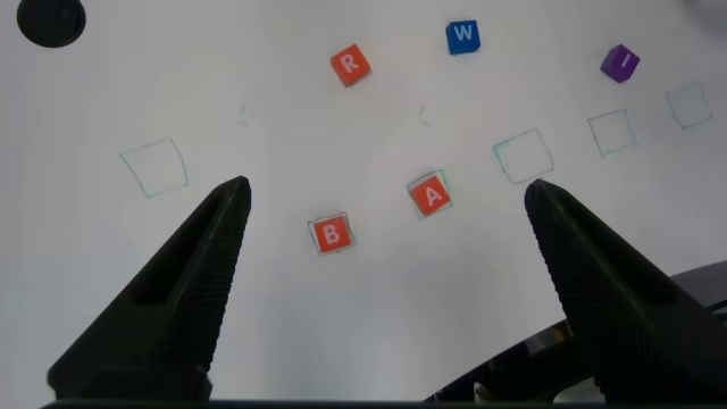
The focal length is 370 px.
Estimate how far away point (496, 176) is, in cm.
39.8
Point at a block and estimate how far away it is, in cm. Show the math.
Location: (619, 64)
Edge pixels: (611, 76), (629, 50)
Size in pixels = sqrt((629 - 611)^2 + (76 - 50)^2) = 32 px
Actual size ≈ 3.3 cm
Distance = focal length * actual size / size in pixels = 370 * 3.3 / 32 = 38.2 cm
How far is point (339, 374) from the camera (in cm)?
36.5
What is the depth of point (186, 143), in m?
0.356
